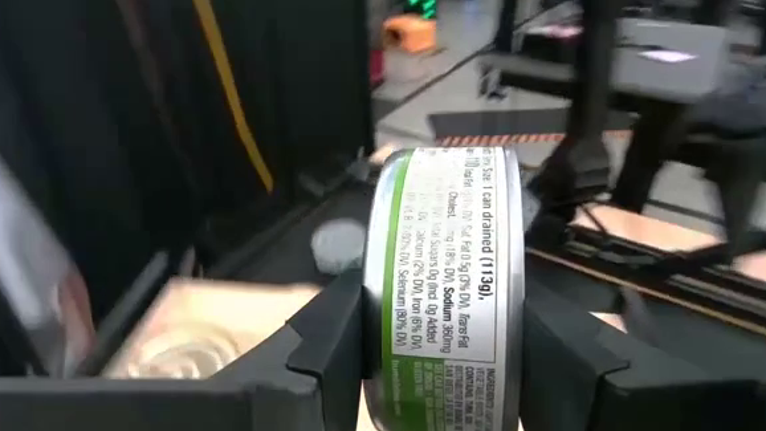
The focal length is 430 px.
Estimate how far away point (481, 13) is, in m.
5.336
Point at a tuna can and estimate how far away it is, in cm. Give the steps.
Position in the image: (443, 281)
Edge pixels: (369, 299), (522, 299)
Size in pixels = 522 - 369 = 153 px
Real size ≈ 3.1 cm
Depth = focal length × real size / size in pixels = 430 × 3.1 / 153 = 8.7 cm
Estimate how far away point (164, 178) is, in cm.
167.1
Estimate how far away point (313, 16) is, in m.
1.697
